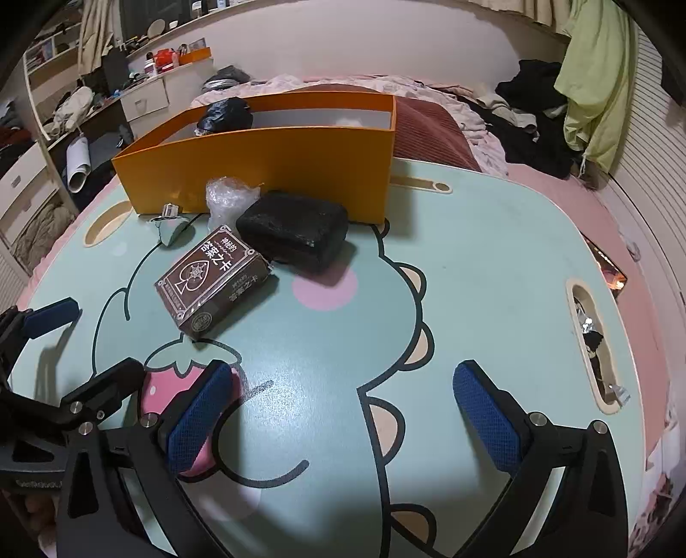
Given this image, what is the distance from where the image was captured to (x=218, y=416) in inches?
3.56

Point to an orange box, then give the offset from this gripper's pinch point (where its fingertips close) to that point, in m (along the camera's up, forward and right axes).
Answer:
[274, 163], offset (0.111, 0.014, -0.040)

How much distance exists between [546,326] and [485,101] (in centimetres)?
117.1

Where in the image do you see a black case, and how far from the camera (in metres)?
[294,229], 0.132 metres

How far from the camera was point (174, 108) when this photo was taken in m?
0.878

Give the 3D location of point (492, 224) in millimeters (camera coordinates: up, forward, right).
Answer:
(50, 179, 120)

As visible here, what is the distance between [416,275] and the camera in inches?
5.83

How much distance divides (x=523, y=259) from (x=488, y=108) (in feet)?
3.568

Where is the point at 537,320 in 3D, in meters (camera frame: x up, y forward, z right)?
(-0.020, 0.126, 0.120)

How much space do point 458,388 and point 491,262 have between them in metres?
0.095

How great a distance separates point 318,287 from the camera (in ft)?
0.471

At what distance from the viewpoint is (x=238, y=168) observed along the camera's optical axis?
14.9cm

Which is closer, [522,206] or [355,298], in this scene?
[355,298]

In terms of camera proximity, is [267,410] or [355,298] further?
[355,298]

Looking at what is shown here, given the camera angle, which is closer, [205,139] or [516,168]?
[205,139]

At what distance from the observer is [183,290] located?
11.7 centimetres

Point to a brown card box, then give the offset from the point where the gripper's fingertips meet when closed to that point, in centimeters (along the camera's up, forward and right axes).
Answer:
[214, 279], offset (4.0, -1.0, -6.3)

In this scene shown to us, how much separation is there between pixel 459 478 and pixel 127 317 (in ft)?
0.674

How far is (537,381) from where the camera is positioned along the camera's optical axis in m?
0.104

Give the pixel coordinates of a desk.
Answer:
[142, 94]

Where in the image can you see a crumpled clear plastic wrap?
(229, 195)

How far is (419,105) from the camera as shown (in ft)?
0.855
